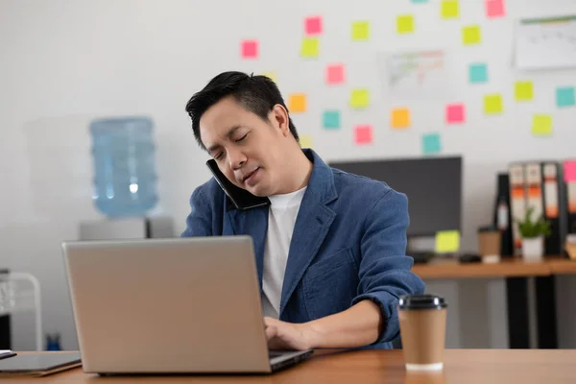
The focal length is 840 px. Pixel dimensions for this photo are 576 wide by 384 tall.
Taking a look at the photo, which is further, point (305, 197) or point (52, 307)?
point (52, 307)

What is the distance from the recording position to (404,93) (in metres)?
3.67

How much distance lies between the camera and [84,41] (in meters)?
4.06

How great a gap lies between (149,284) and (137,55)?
9.74ft

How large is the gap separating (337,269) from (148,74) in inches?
99.2

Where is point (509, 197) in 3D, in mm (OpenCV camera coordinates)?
(891, 21, 3402)

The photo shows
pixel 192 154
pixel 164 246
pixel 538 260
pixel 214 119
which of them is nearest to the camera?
pixel 164 246

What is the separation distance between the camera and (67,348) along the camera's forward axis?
4.12 metres

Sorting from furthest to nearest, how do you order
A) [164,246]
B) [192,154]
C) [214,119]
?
[192,154] > [214,119] > [164,246]

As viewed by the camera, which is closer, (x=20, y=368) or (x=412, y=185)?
(x=20, y=368)

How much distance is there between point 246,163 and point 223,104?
0.13 m

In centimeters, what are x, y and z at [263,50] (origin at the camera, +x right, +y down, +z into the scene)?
(-11, -64, 384)

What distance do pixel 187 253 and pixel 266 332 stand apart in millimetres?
177

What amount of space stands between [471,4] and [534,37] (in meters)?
0.30

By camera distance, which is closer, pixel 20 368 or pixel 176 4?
pixel 20 368

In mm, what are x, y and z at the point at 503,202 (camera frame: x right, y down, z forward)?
(863, 40, 3383)

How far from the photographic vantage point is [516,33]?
3.57 metres

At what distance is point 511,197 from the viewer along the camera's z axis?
11.0 ft

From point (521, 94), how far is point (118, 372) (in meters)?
2.72

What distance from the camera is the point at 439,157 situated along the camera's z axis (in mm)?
3490

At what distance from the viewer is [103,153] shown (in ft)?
13.1

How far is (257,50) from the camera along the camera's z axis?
151 inches

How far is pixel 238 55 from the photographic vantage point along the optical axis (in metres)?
3.87
